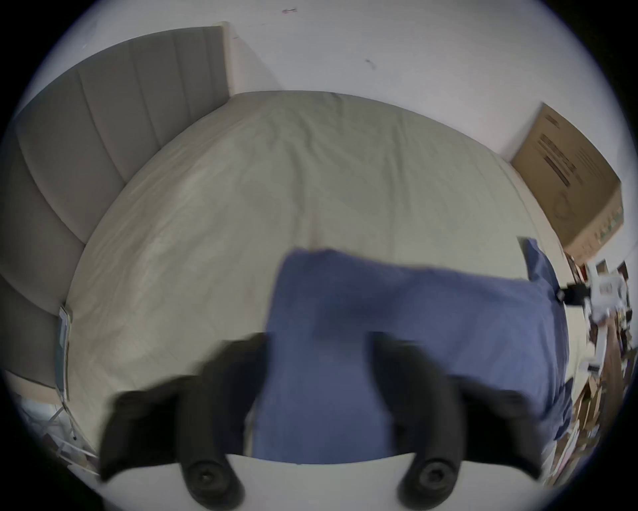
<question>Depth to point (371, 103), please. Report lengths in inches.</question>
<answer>roughly 21.1 in</answer>
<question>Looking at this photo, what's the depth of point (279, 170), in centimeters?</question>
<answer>roughly 26.5 cm</answer>
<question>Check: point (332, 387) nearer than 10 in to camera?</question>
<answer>yes</answer>
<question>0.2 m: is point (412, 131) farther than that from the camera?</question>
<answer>yes</answer>
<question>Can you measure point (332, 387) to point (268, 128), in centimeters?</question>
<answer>roughly 46.5 cm</answer>
